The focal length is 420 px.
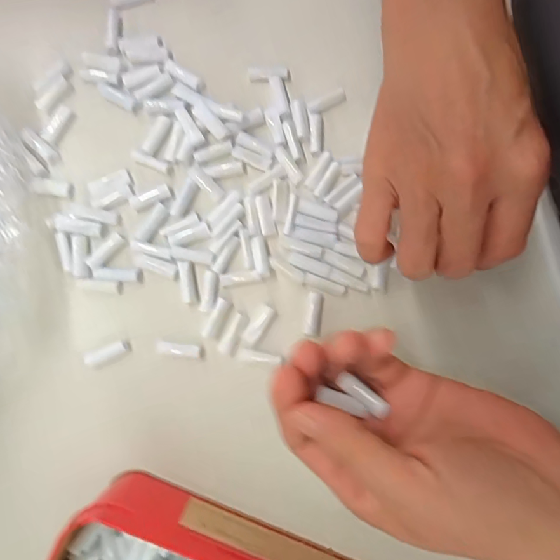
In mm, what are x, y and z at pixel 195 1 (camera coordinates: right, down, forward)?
(-59, -193, 289)

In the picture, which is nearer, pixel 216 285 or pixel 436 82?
pixel 436 82

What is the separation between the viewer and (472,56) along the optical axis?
18.4 centimetres

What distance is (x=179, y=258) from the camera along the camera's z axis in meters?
0.26

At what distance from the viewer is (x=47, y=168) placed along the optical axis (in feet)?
0.88

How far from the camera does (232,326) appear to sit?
0.26 meters

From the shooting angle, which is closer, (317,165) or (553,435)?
(553,435)

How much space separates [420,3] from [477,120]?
61mm

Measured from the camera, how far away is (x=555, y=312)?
0.843 ft

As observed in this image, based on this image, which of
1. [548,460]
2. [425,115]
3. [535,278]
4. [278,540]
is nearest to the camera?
[548,460]

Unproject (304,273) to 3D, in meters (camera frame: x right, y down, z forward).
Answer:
(0.015, -0.004, 0.258)

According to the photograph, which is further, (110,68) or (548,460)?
(110,68)

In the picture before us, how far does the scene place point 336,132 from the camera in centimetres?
26.9

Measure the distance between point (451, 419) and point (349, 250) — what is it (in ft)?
0.37

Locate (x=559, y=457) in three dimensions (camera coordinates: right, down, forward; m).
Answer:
(0.116, 0.073, 0.173)

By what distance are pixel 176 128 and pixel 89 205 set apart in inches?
2.88

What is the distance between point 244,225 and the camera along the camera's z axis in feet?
0.85

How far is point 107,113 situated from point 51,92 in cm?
3.7

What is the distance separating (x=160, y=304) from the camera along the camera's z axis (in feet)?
0.86

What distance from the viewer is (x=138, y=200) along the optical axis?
0.26 metres

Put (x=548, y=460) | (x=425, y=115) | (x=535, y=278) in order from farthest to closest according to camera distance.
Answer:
(x=535, y=278), (x=425, y=115), (x=548, y=460)

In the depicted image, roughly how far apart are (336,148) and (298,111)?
0.04 m

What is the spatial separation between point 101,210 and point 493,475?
250mm
